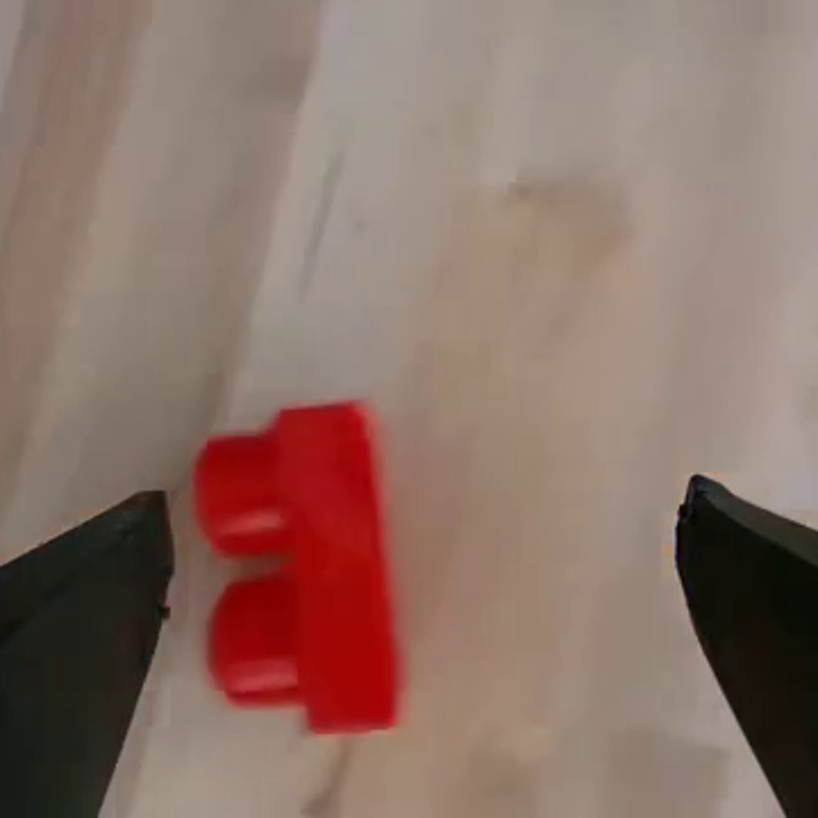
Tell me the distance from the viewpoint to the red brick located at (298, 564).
~15.2 centimeters
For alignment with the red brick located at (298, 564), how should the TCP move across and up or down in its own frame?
left by 2.5 centimeters, down by 2.9 centimeters
